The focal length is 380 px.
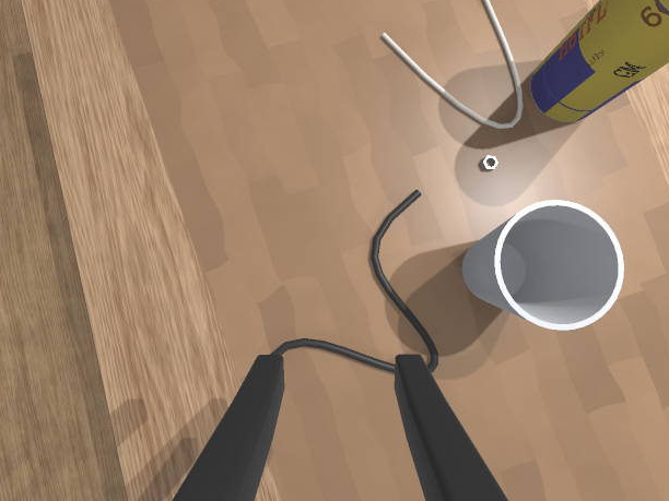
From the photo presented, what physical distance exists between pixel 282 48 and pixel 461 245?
199mm

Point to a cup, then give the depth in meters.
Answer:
[548, 265], 0.247 meters

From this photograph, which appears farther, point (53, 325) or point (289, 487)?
point (53, 325)

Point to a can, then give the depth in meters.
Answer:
[612, 49], 0.207 meters

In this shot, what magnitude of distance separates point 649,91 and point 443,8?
17.0 centimetres

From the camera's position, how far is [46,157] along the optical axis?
994 mm

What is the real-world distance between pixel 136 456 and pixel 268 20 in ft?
1.077

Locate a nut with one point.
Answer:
(493,162)

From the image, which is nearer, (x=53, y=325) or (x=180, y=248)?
(x=180, y=248)

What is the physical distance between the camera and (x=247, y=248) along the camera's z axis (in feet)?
0.902

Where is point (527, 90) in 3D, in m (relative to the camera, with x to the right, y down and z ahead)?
(0.146, -0.122, 0.286)

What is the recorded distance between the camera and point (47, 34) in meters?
0.289

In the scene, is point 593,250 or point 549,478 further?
point 549,478

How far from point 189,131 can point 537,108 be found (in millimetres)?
260

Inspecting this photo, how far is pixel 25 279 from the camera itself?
966 millimetres

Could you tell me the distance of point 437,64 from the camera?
288mm

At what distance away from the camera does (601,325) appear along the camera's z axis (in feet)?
0.889

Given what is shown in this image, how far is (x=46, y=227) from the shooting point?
3.208ft

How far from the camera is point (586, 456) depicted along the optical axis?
10.36 inches

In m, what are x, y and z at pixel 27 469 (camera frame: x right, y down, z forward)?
(-0.732, 0.524, 0.926)
